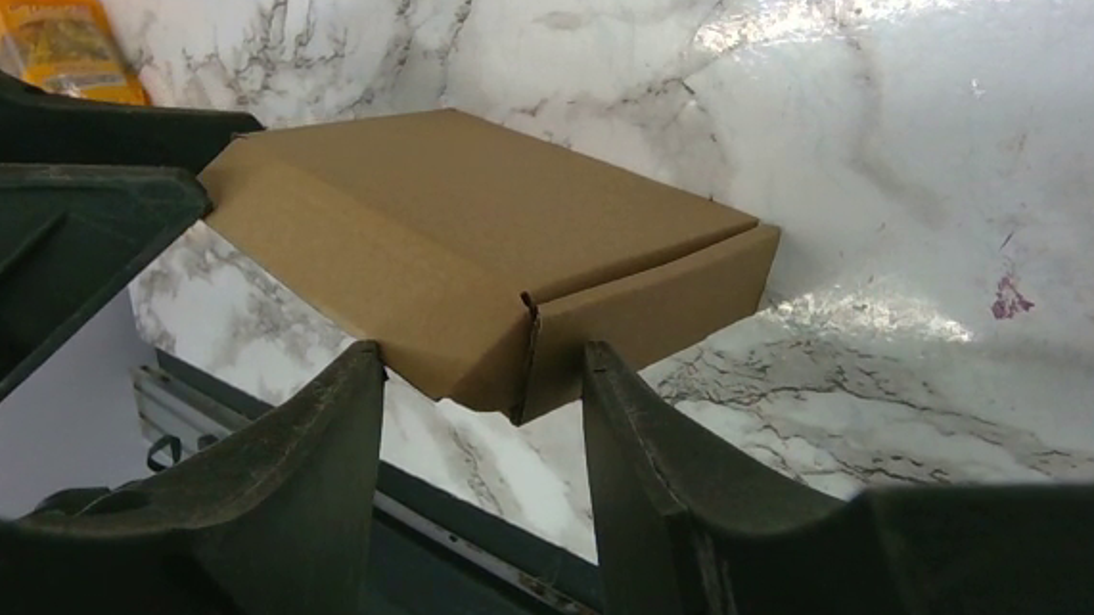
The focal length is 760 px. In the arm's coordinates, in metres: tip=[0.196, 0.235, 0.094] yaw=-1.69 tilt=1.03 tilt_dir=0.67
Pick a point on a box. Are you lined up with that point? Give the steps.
Box: pixel (460, 240)
Where the gripper would land if it went straight down: (484, 361)
Error right in the picture ≈ -0.013 m
Error up in the picture ≈ 0.022 m
Picture right, in the arm's axes = (cos(yaw), sin(yaw)) = (cos(-1.69), sin(-1.69)) = (-0.119, -0.993)
Picture up, in the arm's axes = (-sin(yaw), cos(yaw)) = (0.993, -0.119)
Move = error right × picture right + error up × picture up = -0.013 × (-0.119, -0.993) + 0.022 × (0.993, -0.119) = (0.023, 0.010) m
Target = tip + move = (0.196, 0.235) + (0.023, 0.010) = (0.219, 0.245) m
Length of the move = √(0.023² + 0.010²) = 0.025 m
Lined up (within 0.02 m)? 0.025 ≥ 0.02, so no
